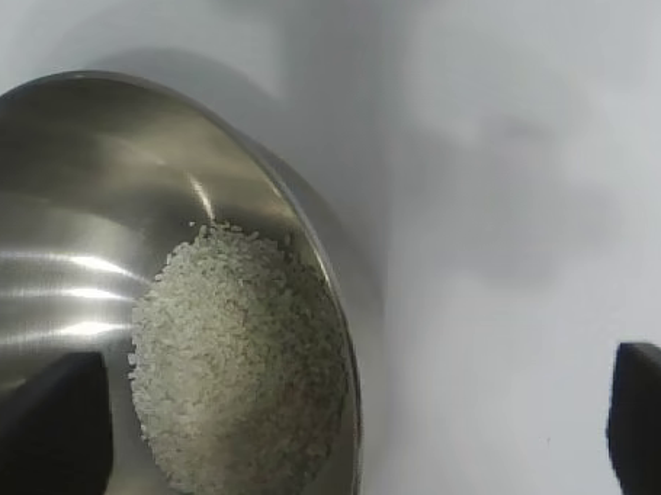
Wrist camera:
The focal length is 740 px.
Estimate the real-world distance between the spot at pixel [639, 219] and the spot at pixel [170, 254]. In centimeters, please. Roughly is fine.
around 19 cm

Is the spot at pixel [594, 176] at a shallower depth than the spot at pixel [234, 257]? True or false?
true

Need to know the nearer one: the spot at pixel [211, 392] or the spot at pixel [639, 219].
the spot at pixel [639, 219]

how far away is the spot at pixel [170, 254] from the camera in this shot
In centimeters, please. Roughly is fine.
around 32 cm

